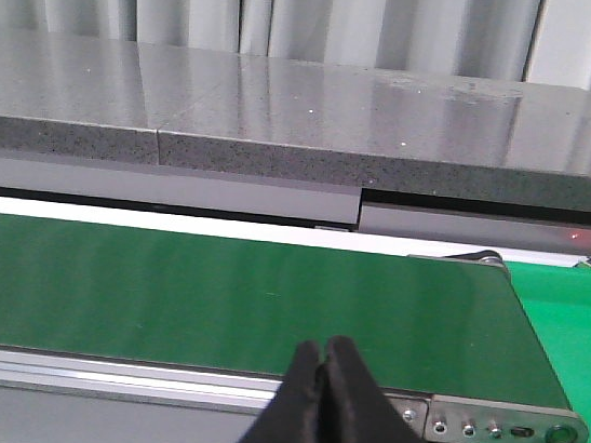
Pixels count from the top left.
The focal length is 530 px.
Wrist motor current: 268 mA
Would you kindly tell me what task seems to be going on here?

No clear task; nothing is being handled.

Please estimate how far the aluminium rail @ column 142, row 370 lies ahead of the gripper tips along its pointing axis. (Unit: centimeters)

approx. 14.0 centimetres

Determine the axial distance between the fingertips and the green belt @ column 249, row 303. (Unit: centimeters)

approx. 20.4 centimetres

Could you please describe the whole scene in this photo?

A flat, dark green surface that looks like a conveyor belt runs across the view, edged by a metal rail with bolts at the near right. Behind it is a pale strip and a speckled grey stone-like slab, with vertical pale panels in the background. A dark, pointed shape, possibly part of the gripper, sticks up at the bottom edge.

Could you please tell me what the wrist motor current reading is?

268 mA

